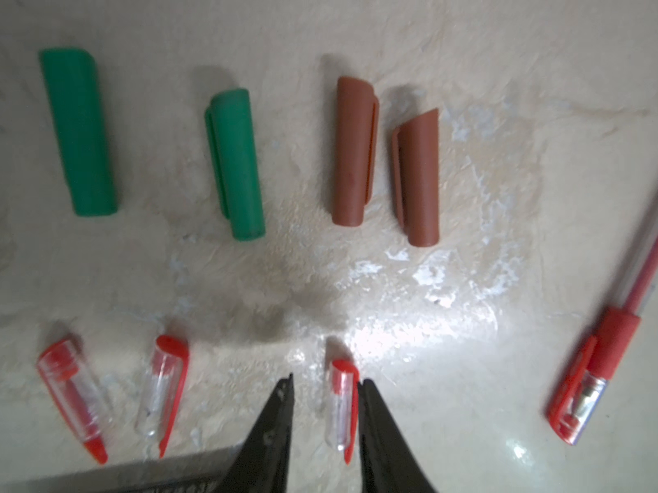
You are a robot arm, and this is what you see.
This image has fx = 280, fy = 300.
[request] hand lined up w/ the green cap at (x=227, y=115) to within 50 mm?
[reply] No.
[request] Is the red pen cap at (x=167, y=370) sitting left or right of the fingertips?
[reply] Left.
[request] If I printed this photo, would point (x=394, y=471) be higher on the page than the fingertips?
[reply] No.
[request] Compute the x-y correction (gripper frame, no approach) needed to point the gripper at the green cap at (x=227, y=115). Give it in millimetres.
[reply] 29 mm to the left, 82 mm up.
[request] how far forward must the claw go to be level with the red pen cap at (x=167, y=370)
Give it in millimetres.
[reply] 8 mm.
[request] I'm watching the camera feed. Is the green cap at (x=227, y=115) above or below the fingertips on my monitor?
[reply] Above.
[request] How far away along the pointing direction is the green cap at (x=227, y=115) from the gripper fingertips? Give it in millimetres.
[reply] 23 mm.
